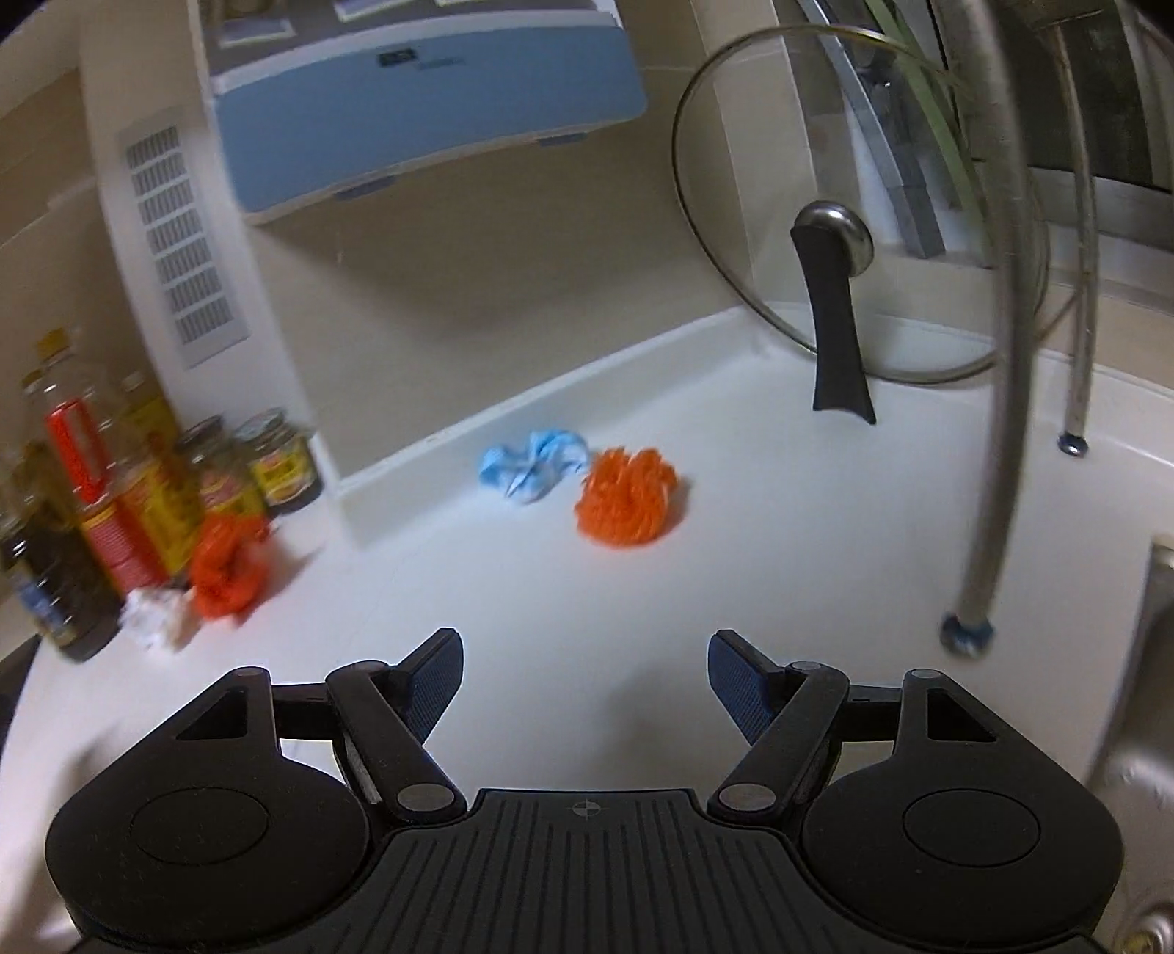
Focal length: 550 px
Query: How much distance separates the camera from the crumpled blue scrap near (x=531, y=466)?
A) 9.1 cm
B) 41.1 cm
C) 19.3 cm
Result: B
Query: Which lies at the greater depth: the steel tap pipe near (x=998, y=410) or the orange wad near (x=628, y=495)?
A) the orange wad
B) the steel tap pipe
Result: A
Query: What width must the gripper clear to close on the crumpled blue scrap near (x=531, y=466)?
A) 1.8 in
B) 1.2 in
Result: A
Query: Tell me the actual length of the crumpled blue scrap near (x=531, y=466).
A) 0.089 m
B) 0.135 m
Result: A
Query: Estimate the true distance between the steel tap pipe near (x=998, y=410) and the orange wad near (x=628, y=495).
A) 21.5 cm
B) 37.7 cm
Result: A
